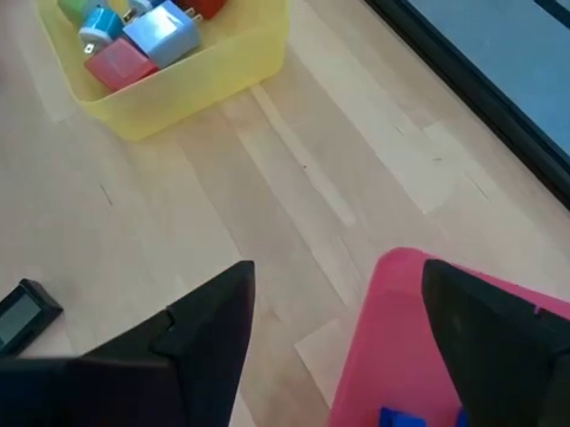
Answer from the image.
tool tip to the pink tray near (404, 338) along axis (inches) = 5.2
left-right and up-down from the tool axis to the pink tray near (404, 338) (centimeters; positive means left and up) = [-5.9, -12.7]
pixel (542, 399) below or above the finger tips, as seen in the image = below
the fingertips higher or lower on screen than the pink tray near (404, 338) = higher
